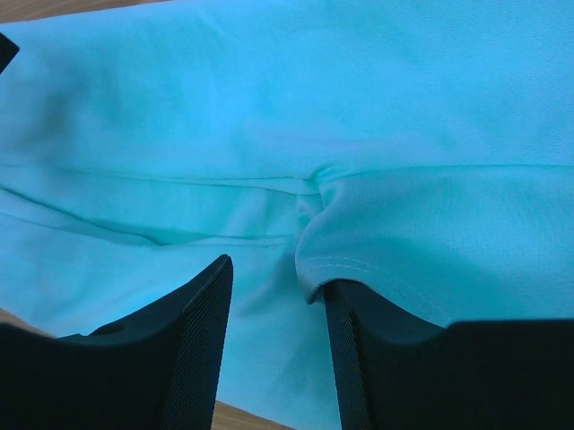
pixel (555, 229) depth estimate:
134mm
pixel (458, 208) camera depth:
147mm
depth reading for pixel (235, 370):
190mm
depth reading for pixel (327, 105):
170mm
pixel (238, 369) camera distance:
190mm
